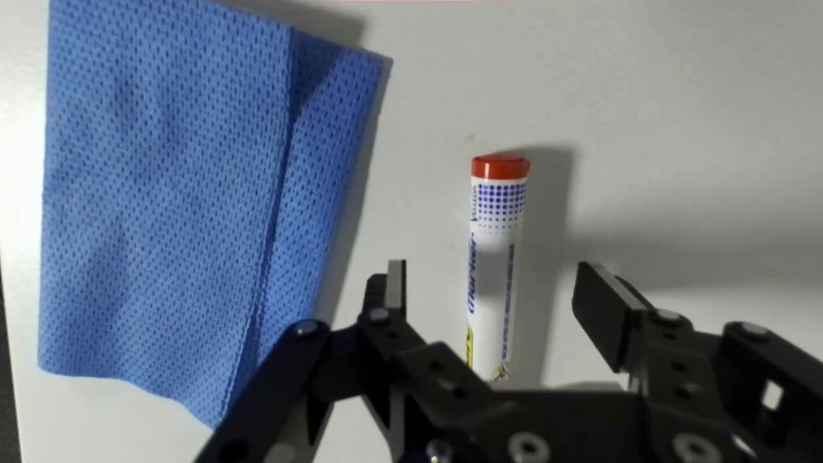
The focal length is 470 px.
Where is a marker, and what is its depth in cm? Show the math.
Location: (498, 169)
Endpoints: (468, 265), (516, 267)
Apparent size = √((516 − 468)² + (267 − 265)²) = 48 px
Physical size ≈ 1.8 cm
Depth = focal length × physical size / apparent size = 470 × 1.8 / 48 = 17.6 cm
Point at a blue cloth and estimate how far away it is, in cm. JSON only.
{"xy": [209, 105], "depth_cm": 18.5}
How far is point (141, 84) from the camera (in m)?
0.186
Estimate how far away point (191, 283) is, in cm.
21.7
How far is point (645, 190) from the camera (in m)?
0.176
